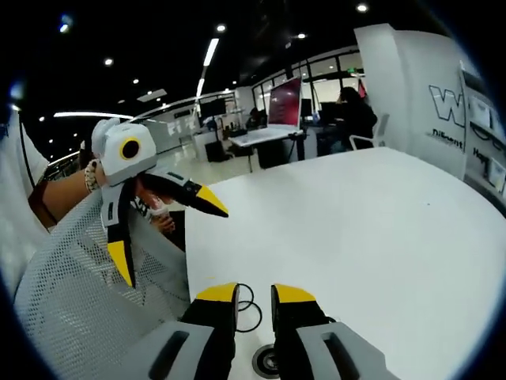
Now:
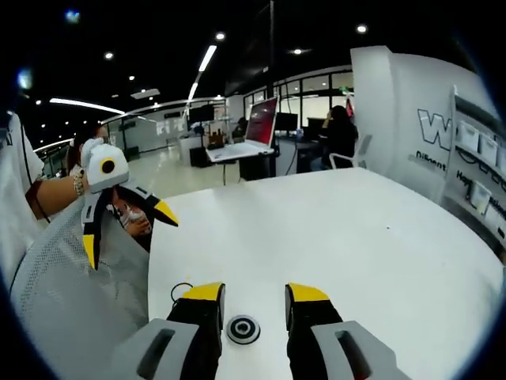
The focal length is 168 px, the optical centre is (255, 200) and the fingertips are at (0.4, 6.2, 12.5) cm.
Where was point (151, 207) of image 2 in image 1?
[192, 195]
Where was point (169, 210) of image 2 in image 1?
[215, 198]
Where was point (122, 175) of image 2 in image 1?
[150, 159]
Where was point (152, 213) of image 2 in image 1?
[194, 203]
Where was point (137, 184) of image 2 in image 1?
[168, 170]
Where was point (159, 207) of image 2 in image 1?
[202, 195]
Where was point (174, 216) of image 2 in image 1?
[222, 205]
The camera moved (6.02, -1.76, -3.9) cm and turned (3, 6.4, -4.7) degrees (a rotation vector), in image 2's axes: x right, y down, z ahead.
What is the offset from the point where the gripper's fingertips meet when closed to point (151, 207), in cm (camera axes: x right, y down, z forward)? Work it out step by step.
Match in image 1: (192, 195)
Lens distortion: too large to triangulate
Estimated depth ≈ 22.4 cm
Right of the camera ≈ -16.1 cm
Down from the camera ≈ 1.0 cm
From the fingertips = (right, down, depth) − fingertips = (-16.1, 1.0, 22.4) − (0.4, 6.2, 12.5) = (-16.5, -5.2, 9.9) cm
Would closing now pinch that exact spot? no
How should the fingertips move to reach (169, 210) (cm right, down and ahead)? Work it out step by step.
Match in image 1: (215, 198)
Lens distortion: too large to triangulate
Estimated depth ≈ 23.6 cm
Right of the camera ≈ -13.3 cm
Down from the camera ≈ 1.6 cm
From the fingertips = (right, down, depth) − fingertips = (-13.3, 1.6, 23.6) − (0.4, 6.2, 12.5) = (-13.7, -4.6, 11.1) cm
Would closing now pinch that exact spot? no
